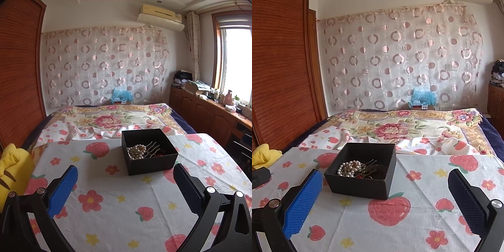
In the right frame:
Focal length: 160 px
Quick one: depth of the pearls at (x=350, y=168)? Roughly is fine.
About 34 centimeters
Is the wooden wardrobe at (x=260, y=71) more remote from the camera than the spot at (x=451, y=203)?
Yes
depth from camera for the spot at (x=463, y=117)
Roughly is fine.
About 123 centimeters
Which is nearer to the camera, would you say: the spot at (x=409, y=90) or the spot at (x=437, y=236)?
The spot at (x=437, y=236)
distance from the spot at (x=451, y=203) to the wooden wardrobe at (x=260, y=71)? Roughly is fine.
About 117 centimeters
Can you tell how far the spot at (x=462, y=58) is from the camera? Roughly is fine.
About 171 centimeters
Which is further off, the spot at (x=366, y=14) or the spot at (x=416, y=210)?
The spot at (x=366, y=14)
I'd like to know the distance between the pearls at (x=350, y=168) and the spot at (x=366, y=14). Roughly is fine.
About 222 centimeters
